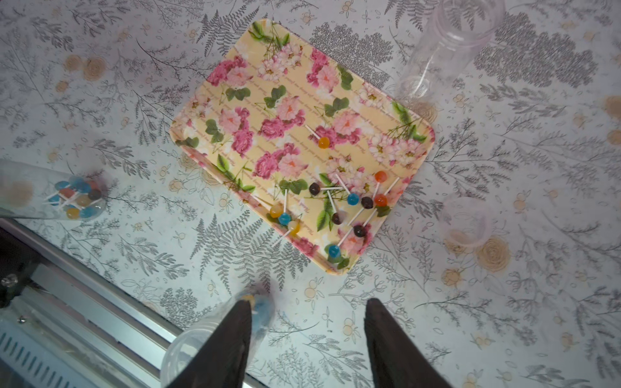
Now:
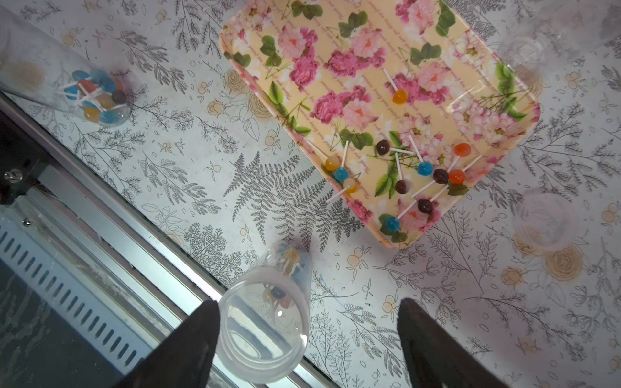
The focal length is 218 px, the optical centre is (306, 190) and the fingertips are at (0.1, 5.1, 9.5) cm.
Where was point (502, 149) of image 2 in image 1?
[412, 169]
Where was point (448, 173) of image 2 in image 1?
[372, 198]
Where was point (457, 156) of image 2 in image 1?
[378, 182]
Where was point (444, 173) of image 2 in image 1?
[368, 199]
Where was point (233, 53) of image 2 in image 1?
[184, 139]
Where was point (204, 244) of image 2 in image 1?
[178, 306]
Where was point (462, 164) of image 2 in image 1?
[384, 188]
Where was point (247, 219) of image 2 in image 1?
[213, 275]
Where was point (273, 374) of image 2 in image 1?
out of view
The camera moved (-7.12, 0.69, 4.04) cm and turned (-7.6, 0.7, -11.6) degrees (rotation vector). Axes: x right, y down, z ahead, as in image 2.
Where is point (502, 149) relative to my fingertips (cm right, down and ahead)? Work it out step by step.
In image 1: (412, 169)
Lens distortion: small
Without the rotation = (412, 169) rotated by (7.6, -0.7, 11.6) degrees = (415, 162)
Shift in x = 415 − 502 = -87 px
Pixels from centre = 415 − 306 = 109 px
Depth = (focal length × move right − pixels from centre × move ahead) / shift = (218 × (-7.12) − 109 × 4.04) / (-87) = (-1552.16 − 440.36) / (-87) = -1992.52 / (-87) = 22.9 cm
Right of the camera ≈ 20.7 cm
Down from the camera ≈ -4.0 cm
Offset = (right, down, depth) − fingertips = (20.7, -4.0, 22.9) − (0.1, 5.1, 9.5) = (20.6, -9.1, 13.4) cm
Is that point where the fingertips would close? no
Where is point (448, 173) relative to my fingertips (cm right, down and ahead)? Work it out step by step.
In image 1: (372, 198)
Lens distortion: small
Without the rotation = (372, 198) rotated by (7.6, -0.7, 11.6) degrees = (369, 182)
Shift in x = 369 − 448 = -79 px
Pixels from centre = 369 − 306 = 63 px
Depth = (focal length × move right − pixels from centre × move ahead) / shift = (218 × (-7.12) − 63 × 4.04) / (-79) = (-1552.16 − 254.52) / (-79) = -1806.68 / (-79) = 22.9 cm
Right of the camera = (x − centre x) × depth / focal length = (448 − 306) × 22.9 / 218 = 14.9 cm
Down from the camera = (y − centre y) × depth / focal length = (173 − 190) × 22.9 / 218 = -1.8 cm
Offset = (right, down, depth) − fingertips = (14.9, -1.8, 22.9) − (0.1, 5.1, 9.5) = (14.8, -6.9, 13.4) cm
Is that point where the fingertips would close? no
